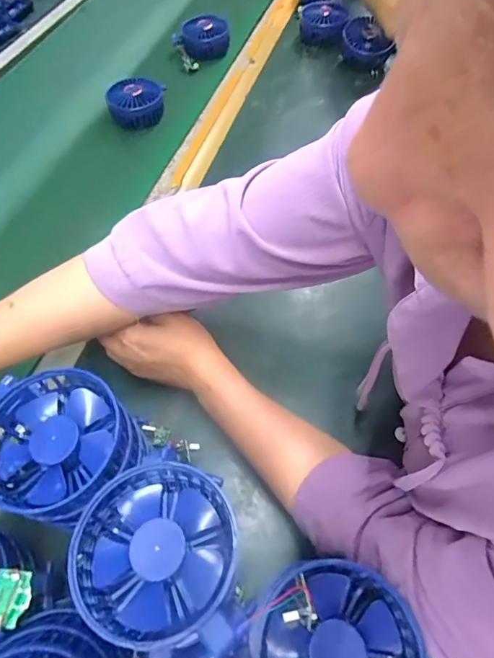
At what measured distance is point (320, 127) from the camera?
689 millimetres

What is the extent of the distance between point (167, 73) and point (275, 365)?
587mm

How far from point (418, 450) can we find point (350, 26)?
2.358 ft

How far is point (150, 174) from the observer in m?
0.78

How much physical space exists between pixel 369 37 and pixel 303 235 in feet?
1.97

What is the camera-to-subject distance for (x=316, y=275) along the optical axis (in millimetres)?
356

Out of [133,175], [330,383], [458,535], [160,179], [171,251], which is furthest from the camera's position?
[133,175]

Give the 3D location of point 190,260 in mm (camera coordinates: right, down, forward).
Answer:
(-45, -54, 343)

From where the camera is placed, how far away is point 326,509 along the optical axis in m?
0.33

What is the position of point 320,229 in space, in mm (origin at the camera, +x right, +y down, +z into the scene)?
(53, -72, 316)

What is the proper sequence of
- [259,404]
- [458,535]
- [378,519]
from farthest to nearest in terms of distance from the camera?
[259,404]
[378,519]
[458,535]

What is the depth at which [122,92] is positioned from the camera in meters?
0.65

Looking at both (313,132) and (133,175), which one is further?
(133,175)

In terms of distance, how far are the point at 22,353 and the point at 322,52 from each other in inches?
28.07

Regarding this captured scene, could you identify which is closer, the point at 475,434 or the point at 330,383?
the point at 475,434

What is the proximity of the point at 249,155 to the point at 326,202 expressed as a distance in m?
0.38

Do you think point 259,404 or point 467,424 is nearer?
point 467,424

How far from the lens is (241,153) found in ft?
2.09

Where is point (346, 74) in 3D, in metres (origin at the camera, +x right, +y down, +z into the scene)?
(0.171, -0.437, 0.740)

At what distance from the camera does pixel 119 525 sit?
270mm

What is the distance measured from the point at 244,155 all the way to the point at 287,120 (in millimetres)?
107

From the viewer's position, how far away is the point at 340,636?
250 millimetres

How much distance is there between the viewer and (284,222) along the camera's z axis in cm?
31.5
